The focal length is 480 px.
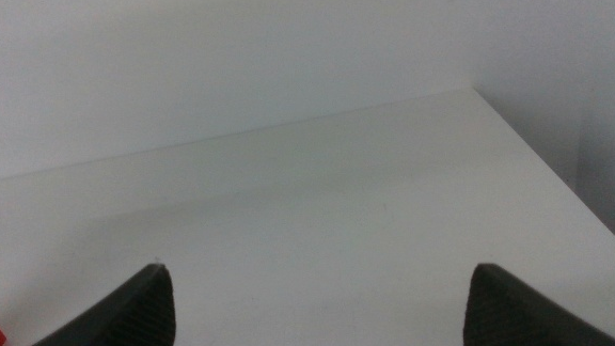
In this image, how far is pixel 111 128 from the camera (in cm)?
63.2

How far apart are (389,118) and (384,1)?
13.7cm

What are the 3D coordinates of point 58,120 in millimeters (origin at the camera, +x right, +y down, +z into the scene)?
(-326, -69, 621)

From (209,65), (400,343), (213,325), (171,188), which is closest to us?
(400,343)

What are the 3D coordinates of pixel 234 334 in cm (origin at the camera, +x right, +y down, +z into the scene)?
(-5.0, 11.1, 33.1)

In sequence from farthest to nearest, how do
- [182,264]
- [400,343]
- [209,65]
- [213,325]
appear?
[209,65] > [182,264] > [213,325] > [400,343]

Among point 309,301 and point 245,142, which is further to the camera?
point 245,142

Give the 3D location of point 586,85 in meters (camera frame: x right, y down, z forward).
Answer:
(0.360, -0.112, 0.642)

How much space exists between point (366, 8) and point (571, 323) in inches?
21.17

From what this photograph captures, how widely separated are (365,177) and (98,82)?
0.363 metres

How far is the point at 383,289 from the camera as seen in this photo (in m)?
0.344

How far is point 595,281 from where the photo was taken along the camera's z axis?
1.043 ft

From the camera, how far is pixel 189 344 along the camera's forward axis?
1.083ft

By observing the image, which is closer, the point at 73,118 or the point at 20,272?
the point at 20,272

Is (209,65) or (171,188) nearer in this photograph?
(171,188)

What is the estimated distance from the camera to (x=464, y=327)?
0.399ft

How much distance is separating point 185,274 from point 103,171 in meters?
0.285

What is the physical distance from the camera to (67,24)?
565mm

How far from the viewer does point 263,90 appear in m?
0.619

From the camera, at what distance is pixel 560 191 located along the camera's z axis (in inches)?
16.01

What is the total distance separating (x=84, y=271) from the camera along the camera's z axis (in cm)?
42.9

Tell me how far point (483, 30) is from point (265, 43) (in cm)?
26.6

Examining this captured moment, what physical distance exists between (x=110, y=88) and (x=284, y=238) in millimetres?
340
